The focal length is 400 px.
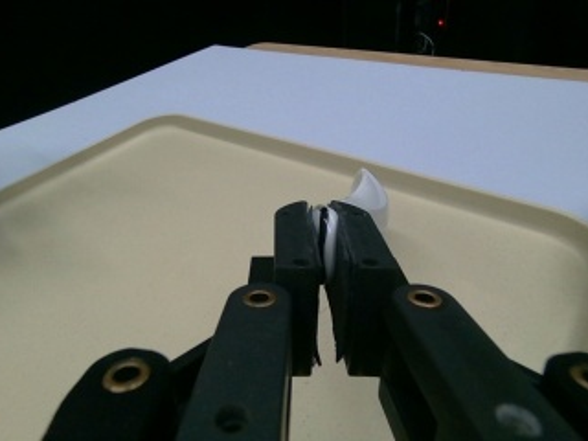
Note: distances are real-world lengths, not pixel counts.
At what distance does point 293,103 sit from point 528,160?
22.0 cm

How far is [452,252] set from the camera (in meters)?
0.211

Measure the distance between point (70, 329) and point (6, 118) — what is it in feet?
2.676

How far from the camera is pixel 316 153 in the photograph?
0.294m

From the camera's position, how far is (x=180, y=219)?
10.47 inches

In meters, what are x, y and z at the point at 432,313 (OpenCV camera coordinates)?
(0.024, 0.016, 0.069)

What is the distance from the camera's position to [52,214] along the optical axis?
0.955 ft

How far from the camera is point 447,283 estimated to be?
0.195 m

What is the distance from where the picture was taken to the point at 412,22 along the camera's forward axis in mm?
1759

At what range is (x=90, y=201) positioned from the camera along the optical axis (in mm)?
299

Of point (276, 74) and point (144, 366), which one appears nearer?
point (144, 366)

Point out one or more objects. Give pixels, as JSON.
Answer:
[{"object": "spoon", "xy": [368, 199]}]

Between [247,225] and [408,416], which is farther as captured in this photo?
[247,225]

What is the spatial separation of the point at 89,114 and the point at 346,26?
4.077 feet

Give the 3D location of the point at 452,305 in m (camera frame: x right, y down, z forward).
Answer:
(0.028, 0.015, 0.072)

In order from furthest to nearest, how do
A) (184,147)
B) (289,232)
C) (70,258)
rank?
1. (184,147)
2. (70,258)
3. (289,232)

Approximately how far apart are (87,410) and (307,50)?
62.3 centimetres

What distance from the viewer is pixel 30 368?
0.609 feet
